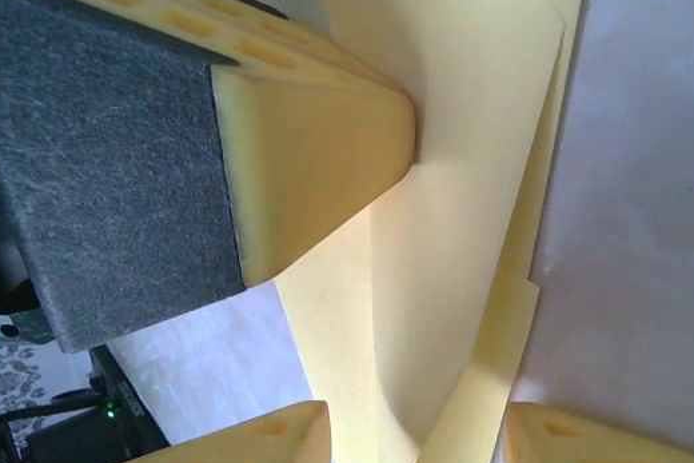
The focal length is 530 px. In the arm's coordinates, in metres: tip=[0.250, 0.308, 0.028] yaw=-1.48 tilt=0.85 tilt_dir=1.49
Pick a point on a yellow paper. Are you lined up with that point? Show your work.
Yellow paper: pixel (442, 104)
Spot straight below the gripper: (478, 391)
Offset right in the picture ≈ -0.011 m
Offset up in the picture ≈ 0.054 m
Picture right, in the arm's axes = (cos(yaw), sin(yaw)) = (cos(-1.48), sin(-1.48)) = (0.091, -0.996)
Picture up, in the arm's axes = (-sin(yaw), cos(yaw)) = (0.996, 0.091)
Move = offset right × picture right + offset up × picture up = -0.011 × (0.091, -0.996) + 0.054 × (0.996, 0.091) = (0.053, 0.016) m
Goal = tip + move = (0.250, 0.308) + (0.053, 0.016) = (0.303, 0.324) m
Length of the move = √(0.053² + 0.016²) = 0.055 m
Lined up (within 0.02 m)? 0.055 ≥ 0.02, so no
